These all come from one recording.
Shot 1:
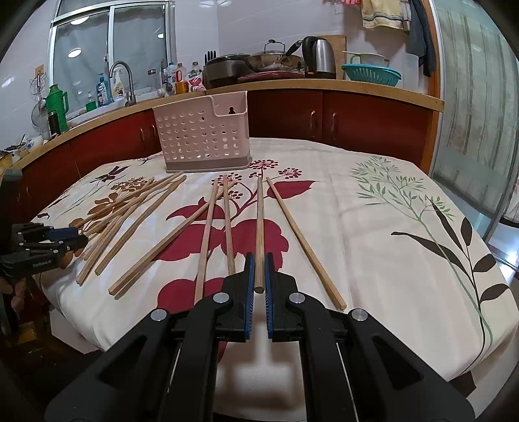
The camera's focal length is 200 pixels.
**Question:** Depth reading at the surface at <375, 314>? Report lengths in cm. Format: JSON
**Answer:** {"estimate_cm": 12.4}

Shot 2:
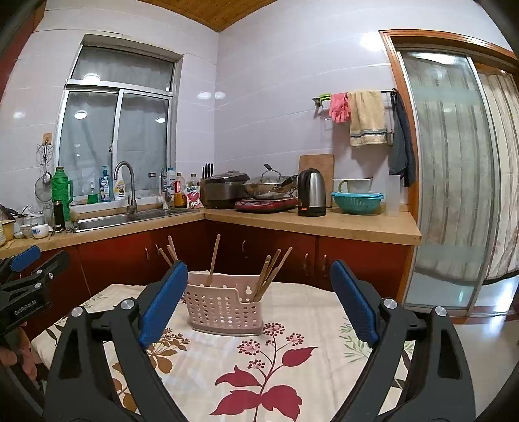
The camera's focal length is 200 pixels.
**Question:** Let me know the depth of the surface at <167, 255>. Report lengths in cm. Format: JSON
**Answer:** {"estimate_cm": 102.1}

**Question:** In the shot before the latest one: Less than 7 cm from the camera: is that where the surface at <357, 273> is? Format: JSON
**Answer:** {"estimate": false}

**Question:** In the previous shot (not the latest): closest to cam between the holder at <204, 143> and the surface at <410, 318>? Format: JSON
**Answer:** {"estimate": "surface at <410, 318>"}

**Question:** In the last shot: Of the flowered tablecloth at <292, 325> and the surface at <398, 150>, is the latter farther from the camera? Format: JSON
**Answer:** {"estimate": true}

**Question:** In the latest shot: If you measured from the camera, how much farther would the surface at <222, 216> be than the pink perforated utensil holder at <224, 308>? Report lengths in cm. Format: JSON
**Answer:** {"estimate_cm": 70.3}

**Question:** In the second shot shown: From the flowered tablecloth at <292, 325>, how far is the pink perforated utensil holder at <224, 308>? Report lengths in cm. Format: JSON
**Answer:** {"estimate_cm": 19.2}

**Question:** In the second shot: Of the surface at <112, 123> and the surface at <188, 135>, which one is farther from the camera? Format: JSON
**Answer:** {"estimate": "surface at <188, 135>"}

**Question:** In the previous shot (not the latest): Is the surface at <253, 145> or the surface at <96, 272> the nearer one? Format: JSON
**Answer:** {"estimate": "surface at <96, 272>"}

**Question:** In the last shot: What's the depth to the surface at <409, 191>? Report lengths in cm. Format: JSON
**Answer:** {"estimate_cm": 95.0}

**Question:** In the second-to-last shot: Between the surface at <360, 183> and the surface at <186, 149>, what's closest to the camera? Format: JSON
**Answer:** {"estimate": "surface at <360, 183>"}

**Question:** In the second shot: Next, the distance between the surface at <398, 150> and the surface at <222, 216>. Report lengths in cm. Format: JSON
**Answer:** {"estimate_cm": 107.7}

